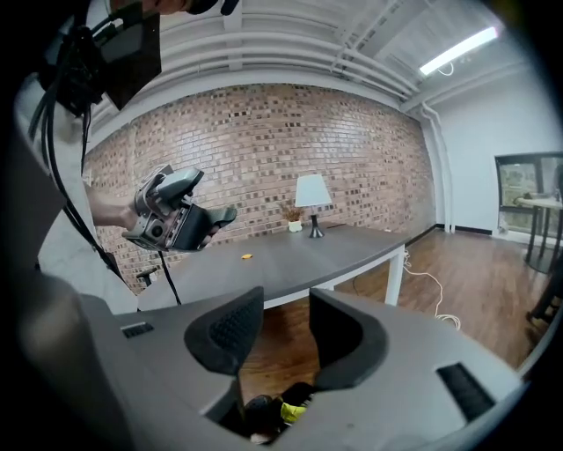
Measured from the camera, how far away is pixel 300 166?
1.22m

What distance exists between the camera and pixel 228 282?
41.9 cm

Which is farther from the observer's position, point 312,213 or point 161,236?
point 312,213

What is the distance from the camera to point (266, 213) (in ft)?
3.99

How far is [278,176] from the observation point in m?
1.20

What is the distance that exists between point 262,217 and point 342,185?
2.986 feet

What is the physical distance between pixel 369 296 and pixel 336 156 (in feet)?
4.83

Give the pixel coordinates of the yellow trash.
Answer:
(290, 410)

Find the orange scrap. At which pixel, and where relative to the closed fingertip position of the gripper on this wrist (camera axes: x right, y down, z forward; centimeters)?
[248,256], offset (-16.0, 11.1, 53.2)

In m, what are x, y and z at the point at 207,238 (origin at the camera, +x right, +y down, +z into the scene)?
(-0.133, 0.025, 0.216)

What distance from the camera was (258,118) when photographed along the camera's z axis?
1.09 meters

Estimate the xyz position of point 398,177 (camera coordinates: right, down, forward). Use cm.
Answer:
(166.9, -66.8, 148.9)

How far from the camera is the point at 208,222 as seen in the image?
0.725ft

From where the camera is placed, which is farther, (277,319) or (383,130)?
(383,130)

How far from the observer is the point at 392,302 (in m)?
0.54

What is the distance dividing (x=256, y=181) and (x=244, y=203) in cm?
23.0

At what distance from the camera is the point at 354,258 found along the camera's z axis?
42.3 centimetres

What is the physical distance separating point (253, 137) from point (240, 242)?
0.97m

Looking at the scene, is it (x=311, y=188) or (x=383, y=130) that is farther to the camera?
(x=383, y=130)
